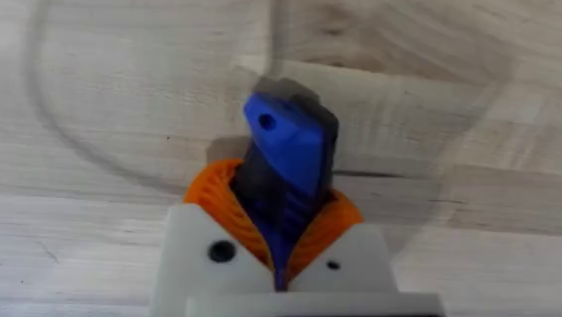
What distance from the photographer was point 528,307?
276 millimetres

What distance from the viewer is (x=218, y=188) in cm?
17.3

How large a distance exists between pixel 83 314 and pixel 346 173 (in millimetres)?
201

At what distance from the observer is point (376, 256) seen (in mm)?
151

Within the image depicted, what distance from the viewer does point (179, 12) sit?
0.155m

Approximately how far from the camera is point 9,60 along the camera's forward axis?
0.159 meters

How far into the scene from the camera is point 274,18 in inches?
6.27

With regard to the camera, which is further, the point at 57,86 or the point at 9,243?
the point at 9,243

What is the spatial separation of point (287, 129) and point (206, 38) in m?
0.054

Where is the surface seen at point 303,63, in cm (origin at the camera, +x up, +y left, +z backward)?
(4.4, -1.0, -17.0)

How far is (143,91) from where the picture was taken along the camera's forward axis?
171 mm

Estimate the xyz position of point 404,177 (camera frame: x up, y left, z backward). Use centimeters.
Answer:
(-1.1, -7.0, -20.8)

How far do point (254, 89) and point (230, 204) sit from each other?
5.6 cm

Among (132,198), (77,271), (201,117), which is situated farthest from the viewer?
(77,271)

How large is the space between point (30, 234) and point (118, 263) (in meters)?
0.052

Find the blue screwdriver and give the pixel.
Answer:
(294, 144)

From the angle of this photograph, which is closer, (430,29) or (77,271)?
(430,29)

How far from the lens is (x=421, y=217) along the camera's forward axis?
223 millimetres
